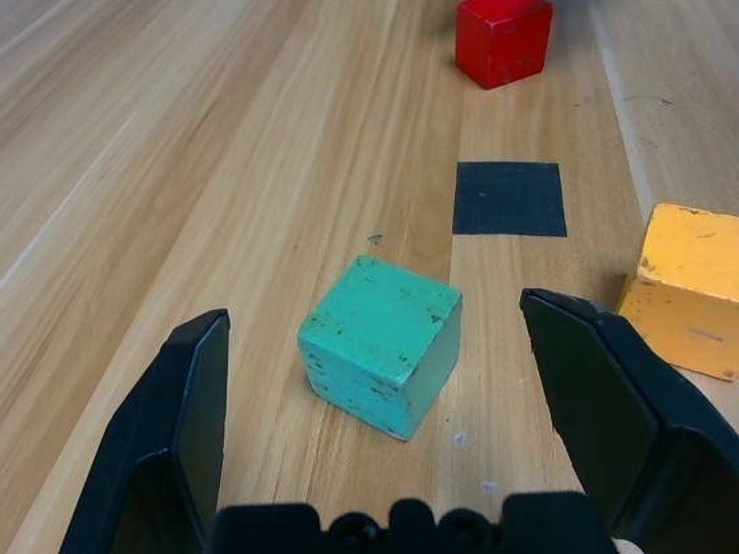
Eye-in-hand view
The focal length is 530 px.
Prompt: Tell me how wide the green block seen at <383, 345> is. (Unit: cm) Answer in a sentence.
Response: The breadth of the green block seen at <383, 345> is about 5.6 cm.

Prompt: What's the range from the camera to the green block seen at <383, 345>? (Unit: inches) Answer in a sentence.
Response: The distance from the camera to the green block seen at <383, 345> is 6.7 in.

